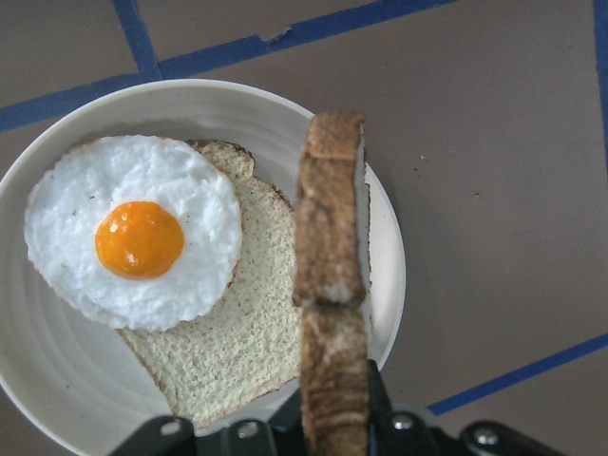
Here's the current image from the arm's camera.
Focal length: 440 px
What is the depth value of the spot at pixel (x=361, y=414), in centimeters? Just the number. 10.6
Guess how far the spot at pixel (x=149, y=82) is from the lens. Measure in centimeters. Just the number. 20.8
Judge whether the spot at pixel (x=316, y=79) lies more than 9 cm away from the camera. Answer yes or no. yes
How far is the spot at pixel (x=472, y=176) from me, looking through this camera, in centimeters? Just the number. 25.1
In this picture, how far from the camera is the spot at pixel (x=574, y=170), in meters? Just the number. 0.263
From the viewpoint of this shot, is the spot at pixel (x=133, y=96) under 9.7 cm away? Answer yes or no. no
